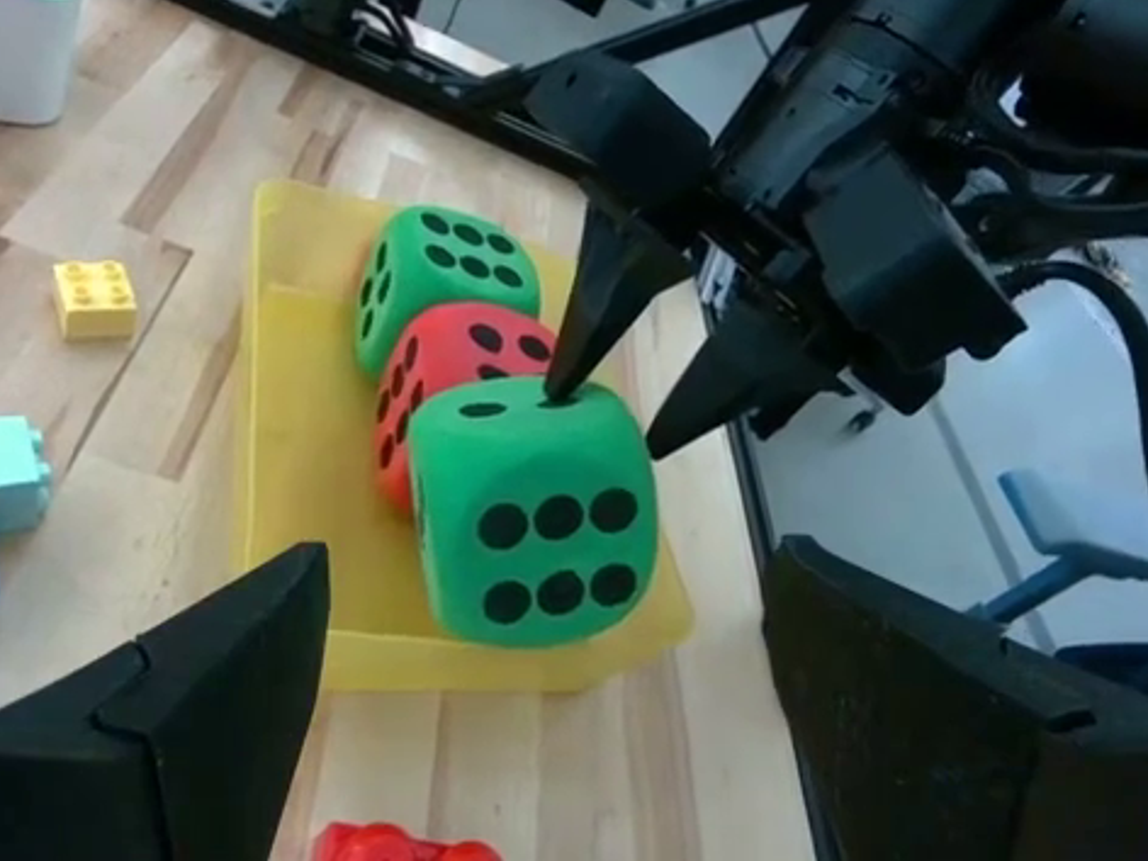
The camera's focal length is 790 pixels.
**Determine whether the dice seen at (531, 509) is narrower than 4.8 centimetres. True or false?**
false

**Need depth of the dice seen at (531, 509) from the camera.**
268 millimetres

